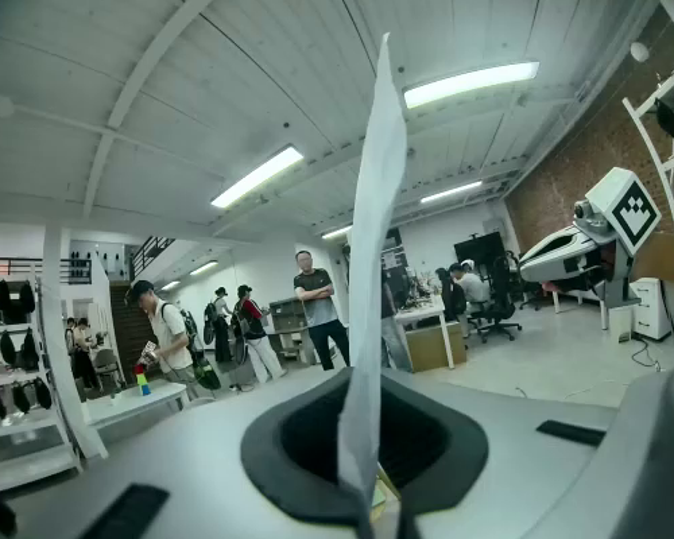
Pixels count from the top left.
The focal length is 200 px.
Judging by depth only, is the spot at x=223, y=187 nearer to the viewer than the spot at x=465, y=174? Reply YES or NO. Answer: YES
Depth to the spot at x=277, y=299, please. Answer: about 4.10 m
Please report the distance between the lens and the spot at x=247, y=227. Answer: about 3.89 m
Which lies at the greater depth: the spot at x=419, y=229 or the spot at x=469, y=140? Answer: the spot at x=419, y=229
